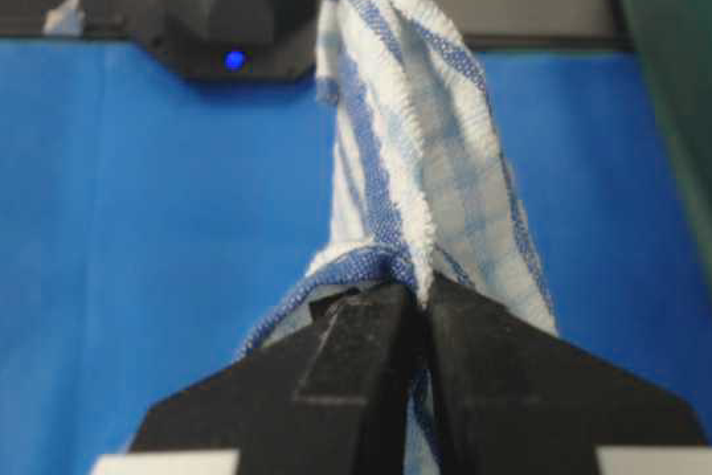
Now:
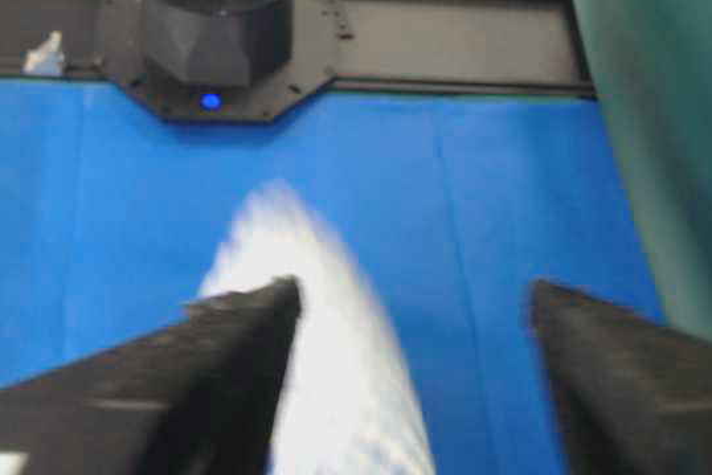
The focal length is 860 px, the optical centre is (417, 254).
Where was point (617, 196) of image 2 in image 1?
[656, 153]
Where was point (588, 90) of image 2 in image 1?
[625, 42]
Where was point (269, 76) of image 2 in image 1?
[292, 33]
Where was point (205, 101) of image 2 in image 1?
[228, 59]
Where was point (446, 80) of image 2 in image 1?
[477, 34]
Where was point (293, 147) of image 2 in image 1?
[319, 106]
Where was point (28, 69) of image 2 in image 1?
[48, 29]
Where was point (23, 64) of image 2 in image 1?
[42, 24]
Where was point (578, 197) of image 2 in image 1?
[616, 155]
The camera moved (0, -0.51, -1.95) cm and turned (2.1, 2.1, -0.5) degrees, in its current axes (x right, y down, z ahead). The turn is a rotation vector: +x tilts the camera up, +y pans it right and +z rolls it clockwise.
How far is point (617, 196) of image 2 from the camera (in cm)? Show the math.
Match in image 1: (656, 153)
Lens distortion: small
With the camera's turn undone = (656, 153) rotated by (-2.1, -2.1, 0.5) degrees = (622, 188)
Shift in y = 188 - 196 = -8 px, too small to triangulate
Depth ≈ 67.1 cm
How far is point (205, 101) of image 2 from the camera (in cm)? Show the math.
Match in image 1: (228, 59)
Lens distortion: small
With the camera's turn undone = (228, 59) rotated by (-2.1, -2.1, 0.5) degrees = (198, 89)
Shift in y = 89 - 101 = -12 px
Pixels from centre = 89 - 254 = -165 px
Depth = (focal length · move down - pixels from centre · move ahead) / shift = (860 · (-0.51) - (-165) · (-1.95)) / (-12) = (-438.6 - 321.75) / (-12) = -760.35 / (-12) = 63.4 cm
